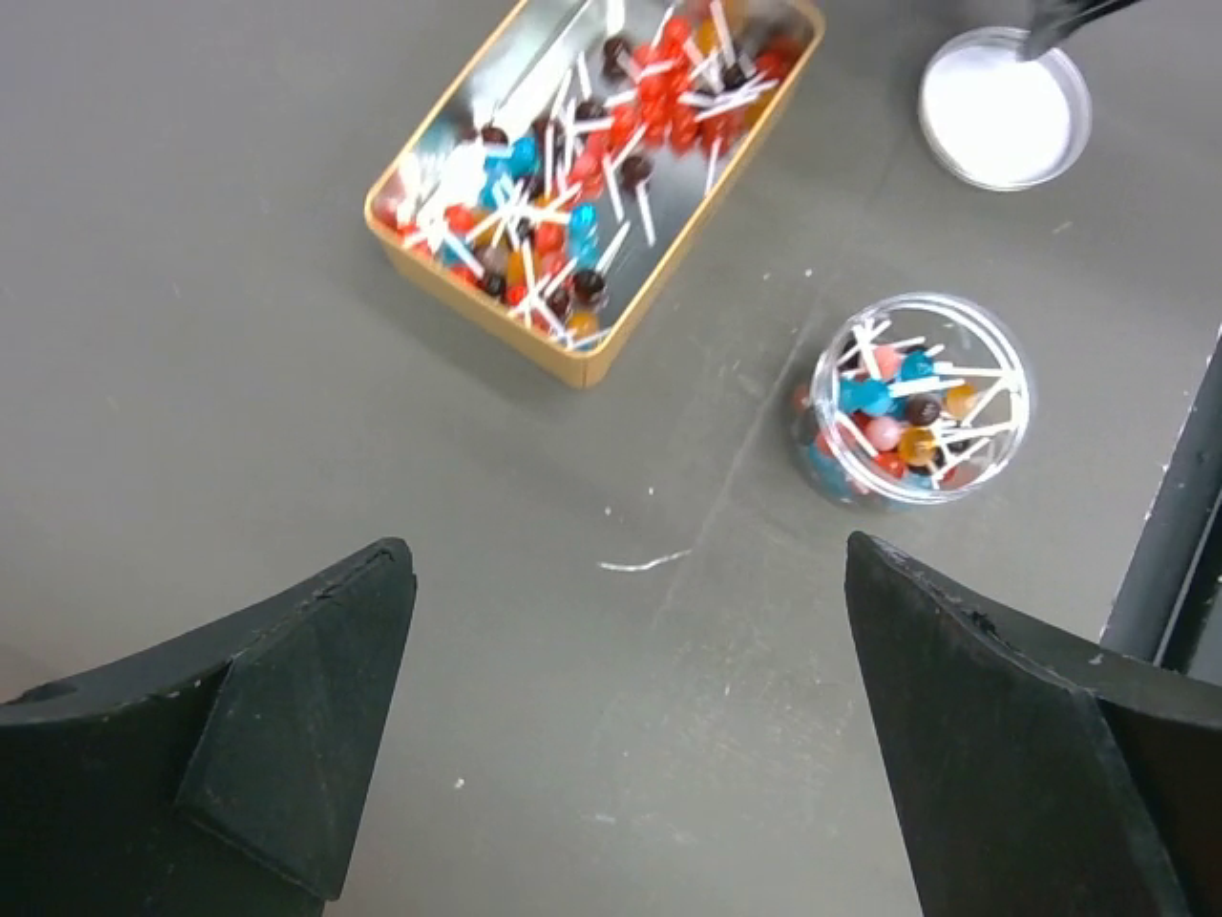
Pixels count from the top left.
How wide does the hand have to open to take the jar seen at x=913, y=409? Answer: 9.7 cm
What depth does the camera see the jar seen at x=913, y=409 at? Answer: 29.9 cm
